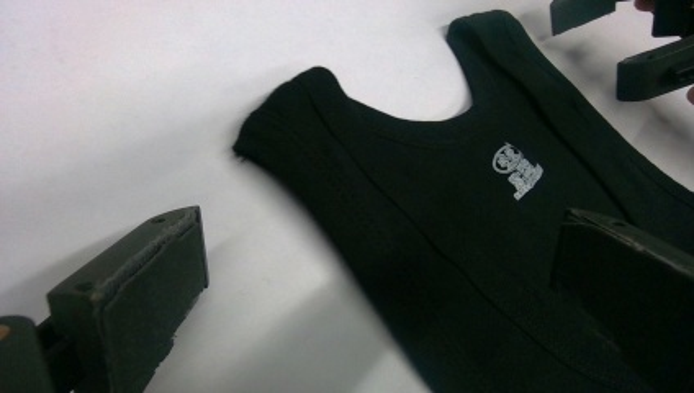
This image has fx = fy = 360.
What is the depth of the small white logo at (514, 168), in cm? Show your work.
Real span ≈ 2.4 cm
Edge pixels: (497, 151), (533, 186)
Span in the image = √((533 − 497)² + (186 − 151)²) = 50 px
Depth = focal length × real span / span in the image = 360 × 2.4 / 50 = 17.3 cm
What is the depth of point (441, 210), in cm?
14.3
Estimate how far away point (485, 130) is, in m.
0.179
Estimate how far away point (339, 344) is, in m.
0.107
